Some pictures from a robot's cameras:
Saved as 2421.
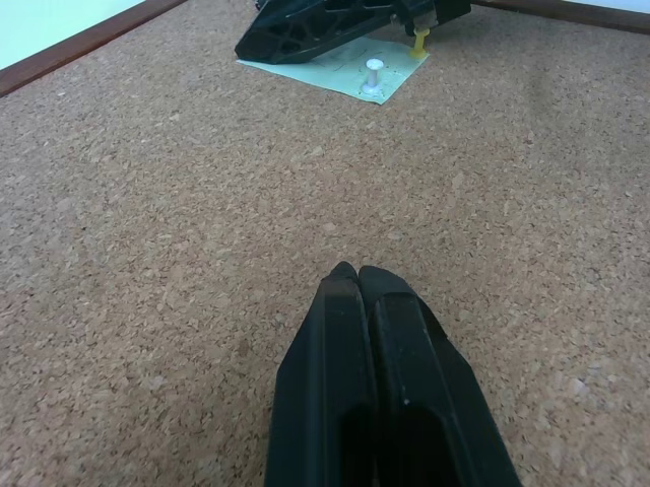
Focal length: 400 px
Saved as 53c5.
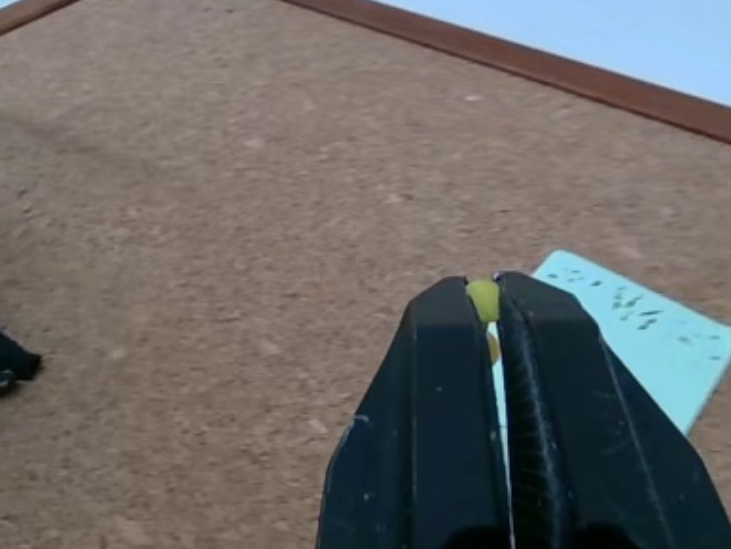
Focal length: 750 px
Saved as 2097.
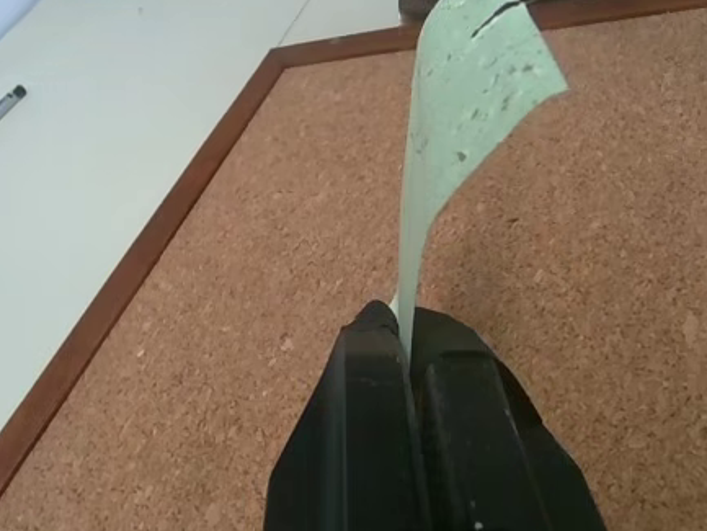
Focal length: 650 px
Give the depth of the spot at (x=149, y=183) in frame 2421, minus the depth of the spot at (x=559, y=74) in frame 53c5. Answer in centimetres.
-11.8 cm

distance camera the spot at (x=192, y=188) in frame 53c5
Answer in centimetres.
22.4 cm

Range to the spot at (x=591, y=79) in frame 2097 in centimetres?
22.7 cm

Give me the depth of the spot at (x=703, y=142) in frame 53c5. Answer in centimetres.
22.4 cm

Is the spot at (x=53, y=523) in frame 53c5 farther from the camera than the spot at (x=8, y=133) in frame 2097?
no

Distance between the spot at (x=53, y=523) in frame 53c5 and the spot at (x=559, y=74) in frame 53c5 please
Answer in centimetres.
20.2 cm

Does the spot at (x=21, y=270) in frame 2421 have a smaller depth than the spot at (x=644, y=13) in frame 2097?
yes

